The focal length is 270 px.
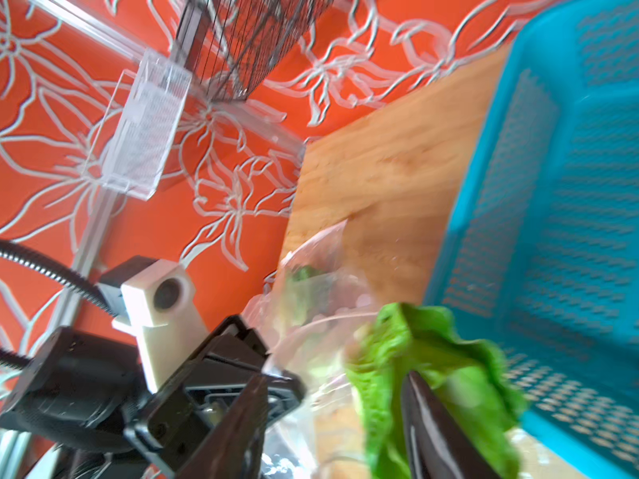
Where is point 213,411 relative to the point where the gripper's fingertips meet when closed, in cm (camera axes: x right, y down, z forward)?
(-8.3, 6.7, 10.5)

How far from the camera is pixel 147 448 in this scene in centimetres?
18.6

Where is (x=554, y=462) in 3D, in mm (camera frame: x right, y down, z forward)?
(223, 197, 244)

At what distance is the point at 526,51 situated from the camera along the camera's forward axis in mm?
267

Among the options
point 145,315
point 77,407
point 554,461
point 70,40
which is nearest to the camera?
point 145,315

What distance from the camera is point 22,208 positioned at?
0.55 meters

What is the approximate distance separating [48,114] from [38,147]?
66mm

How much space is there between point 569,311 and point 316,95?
0.62 meters

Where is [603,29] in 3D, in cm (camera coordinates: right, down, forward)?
(27.4, -18.9, 23.7)

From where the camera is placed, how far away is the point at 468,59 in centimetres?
45.3

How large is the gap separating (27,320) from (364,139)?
0.77 meters

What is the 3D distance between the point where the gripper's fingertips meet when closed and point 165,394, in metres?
0.15

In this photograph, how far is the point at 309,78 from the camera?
60.5cm

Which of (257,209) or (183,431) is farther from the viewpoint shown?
(257,209)

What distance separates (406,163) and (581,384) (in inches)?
14.90

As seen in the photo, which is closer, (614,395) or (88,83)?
(614,395)

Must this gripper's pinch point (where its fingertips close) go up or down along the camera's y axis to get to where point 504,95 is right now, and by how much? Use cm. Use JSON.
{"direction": "up", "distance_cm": 19.1}

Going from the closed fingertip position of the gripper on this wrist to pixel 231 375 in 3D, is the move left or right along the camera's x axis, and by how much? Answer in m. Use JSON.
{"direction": "left", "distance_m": 0.069}

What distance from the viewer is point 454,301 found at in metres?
0.28

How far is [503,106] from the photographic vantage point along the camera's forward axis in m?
0.27

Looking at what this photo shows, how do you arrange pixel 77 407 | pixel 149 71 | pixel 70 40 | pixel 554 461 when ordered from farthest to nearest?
pixel 70 40 > pixel 149 71 > pixel 554 461 > pixel 77 407

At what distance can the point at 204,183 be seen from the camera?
74.1cm

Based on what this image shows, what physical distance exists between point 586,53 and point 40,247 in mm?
907

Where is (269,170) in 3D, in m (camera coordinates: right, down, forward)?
(-0.154, -0.203, 0.848)

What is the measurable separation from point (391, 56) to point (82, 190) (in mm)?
685

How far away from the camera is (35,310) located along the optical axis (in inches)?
22.24

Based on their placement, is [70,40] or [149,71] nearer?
[149,71]
